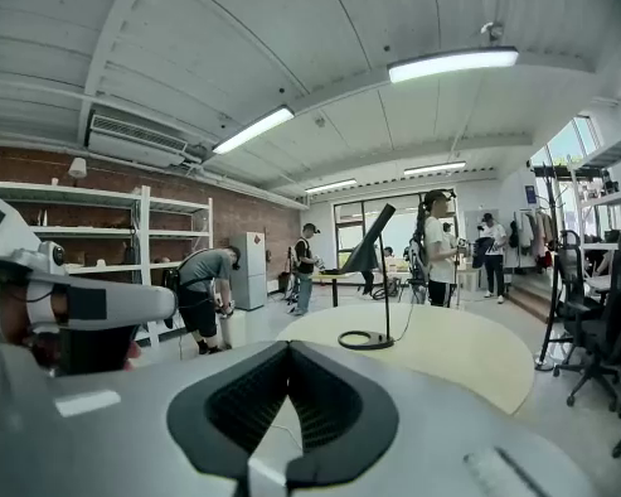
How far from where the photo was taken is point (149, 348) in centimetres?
152.0

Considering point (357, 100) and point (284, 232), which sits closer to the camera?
point (357, 100)

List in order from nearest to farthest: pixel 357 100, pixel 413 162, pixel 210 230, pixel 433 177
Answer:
pixel 357 100
pixel 210 230
pixel 413 162
pixel 433 177

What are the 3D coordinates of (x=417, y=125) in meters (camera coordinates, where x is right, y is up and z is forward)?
(1.488, 1.657, 2.187)

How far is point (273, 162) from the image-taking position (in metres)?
3.18

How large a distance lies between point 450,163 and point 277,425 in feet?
12.27

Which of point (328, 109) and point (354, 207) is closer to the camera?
point (328, 109)

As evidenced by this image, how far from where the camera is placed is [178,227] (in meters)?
2.48

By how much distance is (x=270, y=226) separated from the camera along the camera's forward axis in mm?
4364

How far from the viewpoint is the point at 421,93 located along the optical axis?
160.1 cm

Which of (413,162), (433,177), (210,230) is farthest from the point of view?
(433,177)

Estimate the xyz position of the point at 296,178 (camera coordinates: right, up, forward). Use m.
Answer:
(-0.271, 1.444, 3.782)

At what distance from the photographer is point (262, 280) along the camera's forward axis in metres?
3.27

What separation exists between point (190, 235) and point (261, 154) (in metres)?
1.71

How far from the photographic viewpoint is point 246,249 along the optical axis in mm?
3030

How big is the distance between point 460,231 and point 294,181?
12.718 ft

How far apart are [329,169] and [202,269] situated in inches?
114.63

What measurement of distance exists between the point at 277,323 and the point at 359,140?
2929 millimetres

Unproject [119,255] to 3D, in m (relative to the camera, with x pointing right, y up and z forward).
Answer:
(-2.423, -0.088, 1.737)

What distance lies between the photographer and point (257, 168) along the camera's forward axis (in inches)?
131.81

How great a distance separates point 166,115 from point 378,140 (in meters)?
2.86

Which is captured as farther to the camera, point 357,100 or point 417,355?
point 357,100

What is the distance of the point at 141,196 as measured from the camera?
1.58 metres
